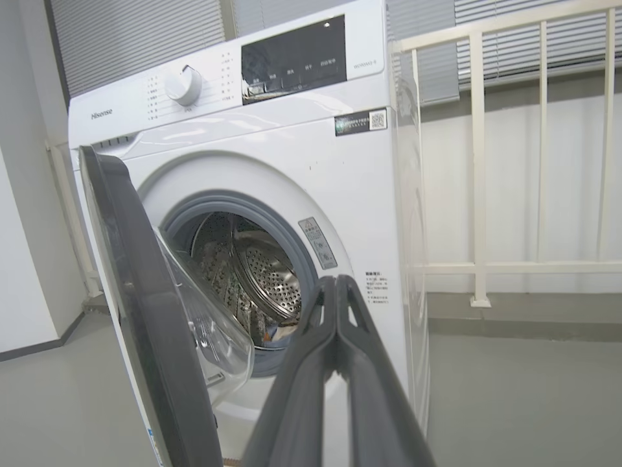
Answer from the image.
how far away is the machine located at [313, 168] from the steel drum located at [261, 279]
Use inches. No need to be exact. 19
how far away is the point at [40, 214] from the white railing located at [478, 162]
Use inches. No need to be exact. 77
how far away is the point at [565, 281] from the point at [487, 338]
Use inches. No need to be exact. 15
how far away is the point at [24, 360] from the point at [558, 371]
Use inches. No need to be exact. 81
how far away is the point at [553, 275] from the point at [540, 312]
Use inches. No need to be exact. 7
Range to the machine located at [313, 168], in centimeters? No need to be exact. 42
